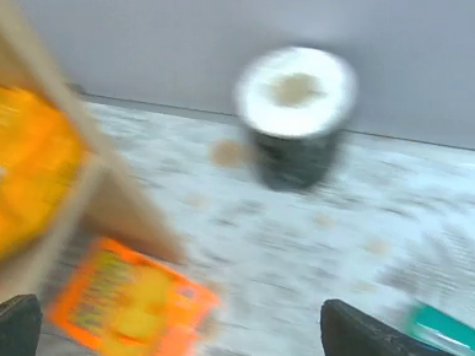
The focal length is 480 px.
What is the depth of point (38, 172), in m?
0.276
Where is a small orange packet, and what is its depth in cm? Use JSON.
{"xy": [131, 308], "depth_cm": 46.4}
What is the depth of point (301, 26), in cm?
43.1
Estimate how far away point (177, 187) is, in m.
0.551
